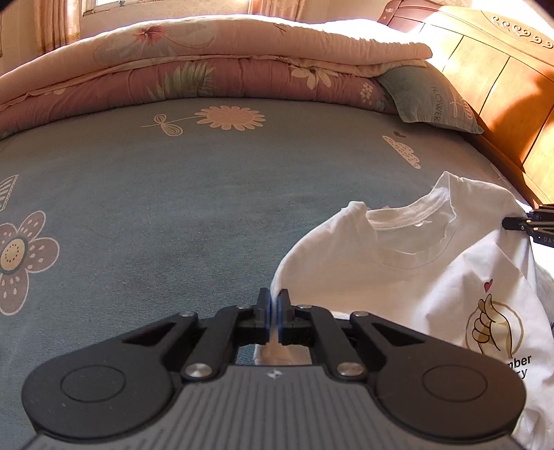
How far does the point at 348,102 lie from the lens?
0.682 m

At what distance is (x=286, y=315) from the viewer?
4.21 inches

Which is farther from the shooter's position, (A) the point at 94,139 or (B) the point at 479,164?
(B) the point at 479,164

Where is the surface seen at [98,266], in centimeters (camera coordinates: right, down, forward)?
(-19.9, 3.8, 24.7)

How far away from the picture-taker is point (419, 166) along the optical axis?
51.9 cm

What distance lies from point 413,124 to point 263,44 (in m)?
0.525

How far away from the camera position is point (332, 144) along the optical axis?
0.507m

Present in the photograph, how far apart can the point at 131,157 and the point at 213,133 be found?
0.162 m

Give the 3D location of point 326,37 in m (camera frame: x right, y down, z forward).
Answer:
(0.140, -0.534, 0.566)

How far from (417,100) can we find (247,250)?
70.1cm

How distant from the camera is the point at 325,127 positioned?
561mm

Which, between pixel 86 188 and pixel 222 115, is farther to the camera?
pixel 222 115

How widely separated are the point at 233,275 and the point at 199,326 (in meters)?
0.183

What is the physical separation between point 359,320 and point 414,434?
54 mm

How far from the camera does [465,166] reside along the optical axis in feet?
1.971

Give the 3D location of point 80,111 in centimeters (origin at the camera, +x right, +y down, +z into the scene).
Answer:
(-48.7, -30.4, 46.8)

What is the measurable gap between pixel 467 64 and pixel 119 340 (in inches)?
49.90

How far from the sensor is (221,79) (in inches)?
21.88

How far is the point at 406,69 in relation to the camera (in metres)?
0.649

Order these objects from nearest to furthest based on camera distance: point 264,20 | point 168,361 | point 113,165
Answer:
point 168,361, point 113,165, point 264,20

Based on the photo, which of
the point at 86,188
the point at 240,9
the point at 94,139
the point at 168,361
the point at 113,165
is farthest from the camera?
the point at 240,9

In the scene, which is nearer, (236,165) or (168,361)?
(168,361)

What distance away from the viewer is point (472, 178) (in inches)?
21.92
